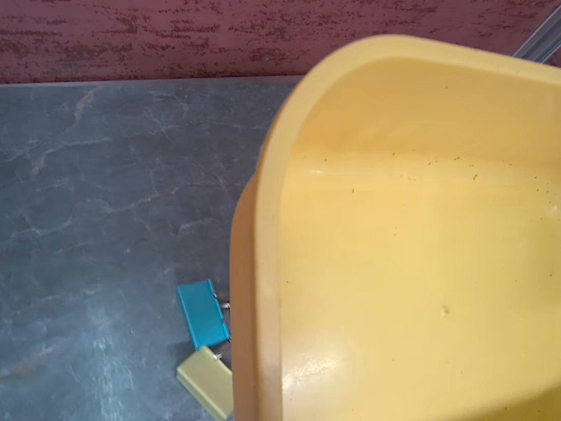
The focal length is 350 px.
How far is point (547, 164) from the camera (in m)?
0.195
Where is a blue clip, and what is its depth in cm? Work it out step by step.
Pixel: (199, 298)
Edges: (194, 283), (214, 345)
Size in the image = √((214 - 194)² + (345 - 283)²) = 65 px
True size ≈ 5.1 cm
Distance from the camera = focal length × true size / size in the image = 350 × 5.1 / 65 = 27.5 cm
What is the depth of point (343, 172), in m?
0.159
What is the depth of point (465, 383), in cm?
17.6
